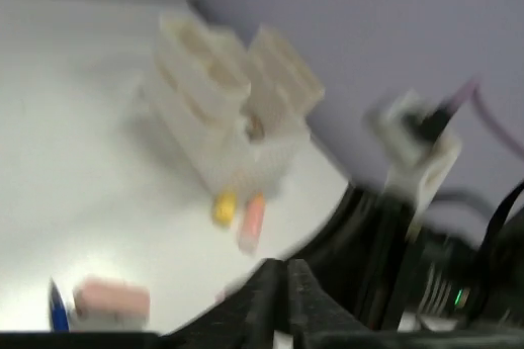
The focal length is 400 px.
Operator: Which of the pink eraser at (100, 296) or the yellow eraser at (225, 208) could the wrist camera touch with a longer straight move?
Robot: the yellow eraser
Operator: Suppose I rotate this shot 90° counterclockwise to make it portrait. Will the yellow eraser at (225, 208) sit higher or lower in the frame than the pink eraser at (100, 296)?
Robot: higher
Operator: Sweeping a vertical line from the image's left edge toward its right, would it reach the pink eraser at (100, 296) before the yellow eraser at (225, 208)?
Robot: yes
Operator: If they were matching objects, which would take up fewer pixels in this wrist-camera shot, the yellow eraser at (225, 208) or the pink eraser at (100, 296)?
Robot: the yellow eraser
